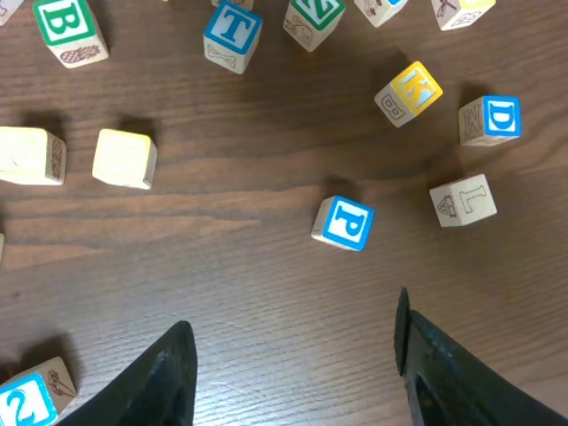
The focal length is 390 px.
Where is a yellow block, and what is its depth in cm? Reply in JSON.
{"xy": [417, 88], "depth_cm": 26.9}
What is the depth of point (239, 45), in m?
0.249
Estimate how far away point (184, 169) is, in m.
0.267
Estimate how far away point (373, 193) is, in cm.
29.0
